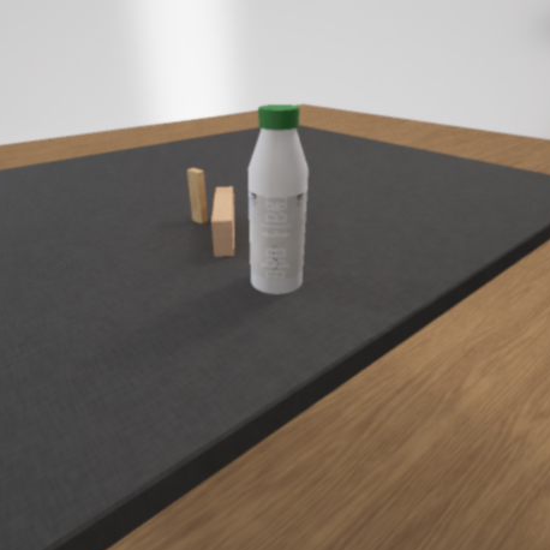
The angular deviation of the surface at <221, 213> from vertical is 90 deg.
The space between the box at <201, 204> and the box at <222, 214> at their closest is 1.2 centimeters.
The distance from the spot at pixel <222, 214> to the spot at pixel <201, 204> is 7.8 centimeters.
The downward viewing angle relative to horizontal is 31 deg.
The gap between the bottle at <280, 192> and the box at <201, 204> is 13.4 centimeters.
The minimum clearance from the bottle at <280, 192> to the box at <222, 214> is 4.0 centimeters.
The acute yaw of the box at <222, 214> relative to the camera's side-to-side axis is 85 deg.
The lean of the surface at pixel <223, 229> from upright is 0 deg.
